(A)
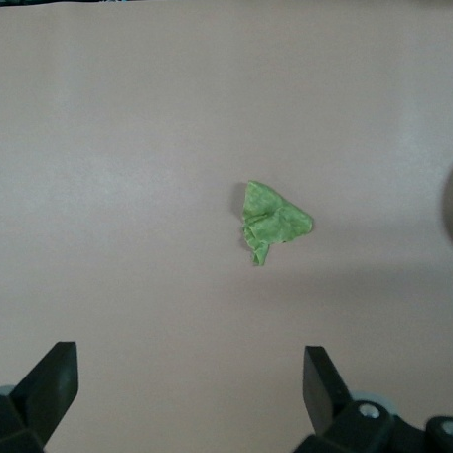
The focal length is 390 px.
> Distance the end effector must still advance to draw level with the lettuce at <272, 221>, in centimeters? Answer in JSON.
{"value_cm": 40.1}
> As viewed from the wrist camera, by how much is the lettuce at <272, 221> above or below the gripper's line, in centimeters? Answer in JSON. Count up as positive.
{"up_cm": 2.3}
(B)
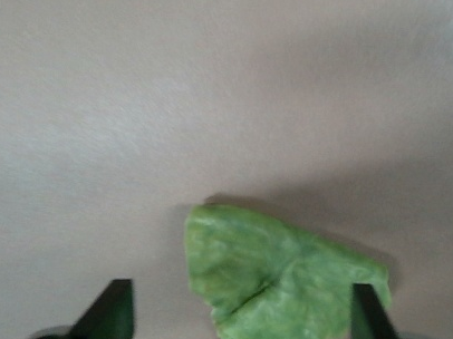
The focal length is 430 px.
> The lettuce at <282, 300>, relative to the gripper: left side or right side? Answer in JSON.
{"value": "right"}
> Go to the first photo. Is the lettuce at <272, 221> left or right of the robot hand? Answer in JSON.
{"value": "right"}
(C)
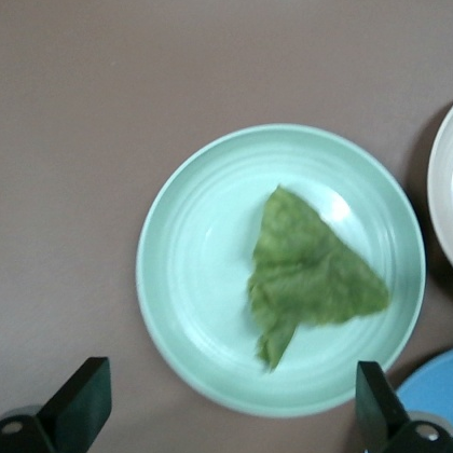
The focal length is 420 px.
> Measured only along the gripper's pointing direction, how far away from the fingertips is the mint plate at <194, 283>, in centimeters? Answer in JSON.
{"value_cm": 13.6}
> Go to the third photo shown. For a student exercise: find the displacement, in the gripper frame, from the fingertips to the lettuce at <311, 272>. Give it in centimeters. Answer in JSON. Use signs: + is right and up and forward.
{"right_cm": 4.6, "up_cm": 1.6, "forward_cm": 12.9}
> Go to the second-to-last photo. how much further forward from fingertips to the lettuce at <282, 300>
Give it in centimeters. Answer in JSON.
{"value_cm": 5.4}
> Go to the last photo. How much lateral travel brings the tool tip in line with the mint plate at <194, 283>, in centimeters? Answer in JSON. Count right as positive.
{"right_cm": -3.7}
